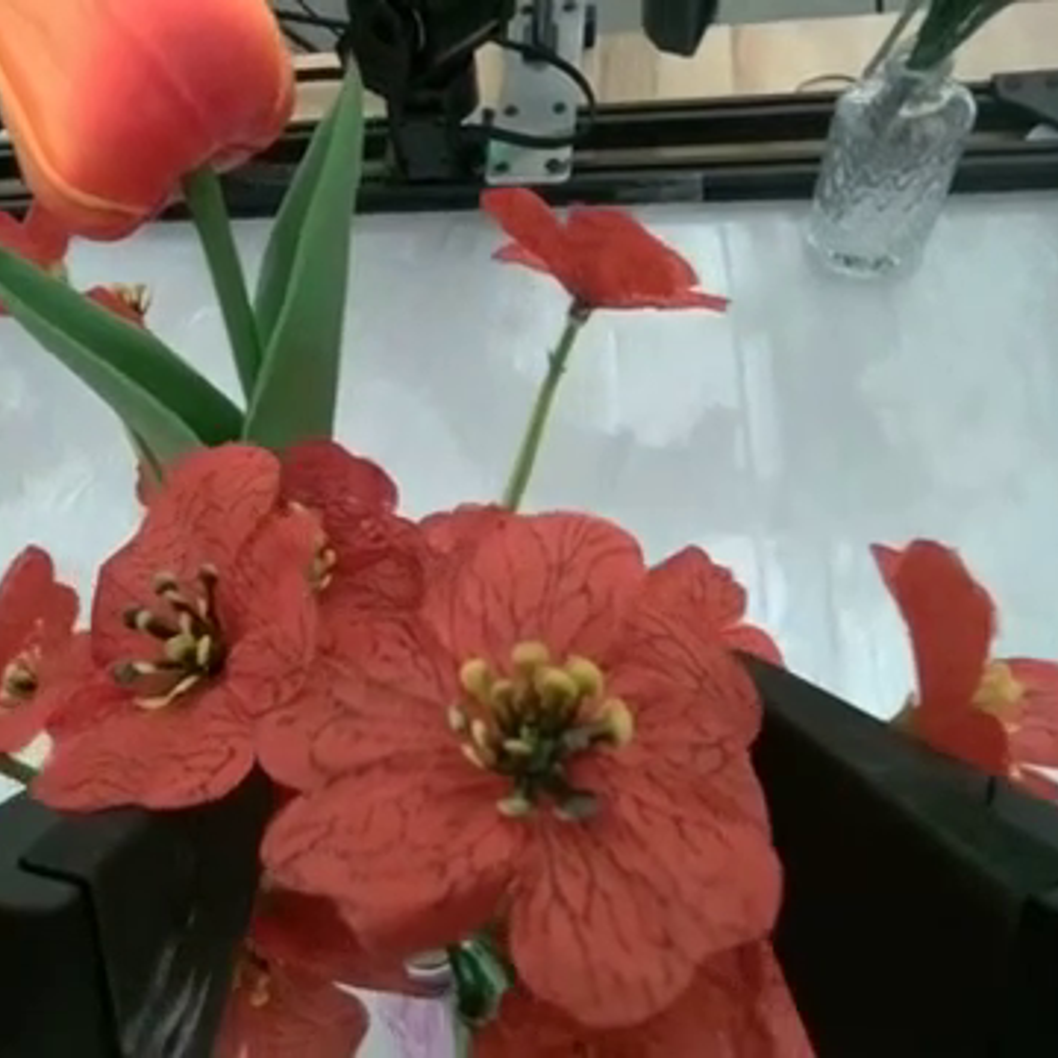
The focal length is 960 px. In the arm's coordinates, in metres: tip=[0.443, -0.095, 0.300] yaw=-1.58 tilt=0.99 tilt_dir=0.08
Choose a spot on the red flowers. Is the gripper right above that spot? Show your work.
Red flowers: at (456, 692)
Where the gripper would land: (503, 695)
Gap right in the image: about -0.003 m
Gap up in the image: about -0.015 m
Image right, in the arm's axes = (cos(yaw), sin(yaw)) = (cos(-1.58), sin(-1.58)) = (-0.009, -1.000)
Image up, in the arm's axes = (-sin(yaw), cos(yaw)) = (1.000, -0.009)
Move = gap right * image right + gap up * image up = -0.003 * (-0.009, -1.000) + (-0.015) * (1.000, -0.009) = (-0.015, 0.003) m
Goal = tip + move = (0.443, -0.095) + (-0.015, 0.003) = (0.428, -0.092) m
Length of the move = sqrt((-0.015)^2 + 0.003^2) = 0.015 m
Lined up (within 0.02 m)? 0.015 < 0.02, so yes
